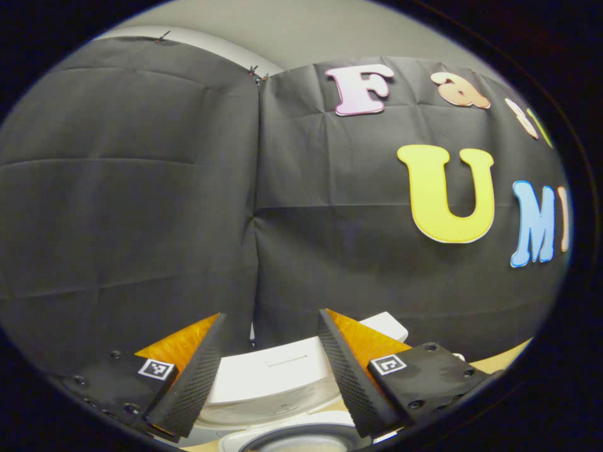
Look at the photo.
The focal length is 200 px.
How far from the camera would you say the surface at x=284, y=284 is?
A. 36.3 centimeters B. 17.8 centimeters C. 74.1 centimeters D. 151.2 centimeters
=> C.
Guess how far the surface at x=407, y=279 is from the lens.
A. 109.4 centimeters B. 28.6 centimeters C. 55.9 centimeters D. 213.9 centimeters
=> C.
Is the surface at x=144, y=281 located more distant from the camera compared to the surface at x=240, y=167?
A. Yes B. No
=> B.
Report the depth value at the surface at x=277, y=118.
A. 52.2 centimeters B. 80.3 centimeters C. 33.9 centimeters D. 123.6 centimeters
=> B.
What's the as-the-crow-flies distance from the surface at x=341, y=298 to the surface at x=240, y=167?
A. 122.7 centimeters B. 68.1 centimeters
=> B.
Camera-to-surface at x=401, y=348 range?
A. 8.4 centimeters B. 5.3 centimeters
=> A.
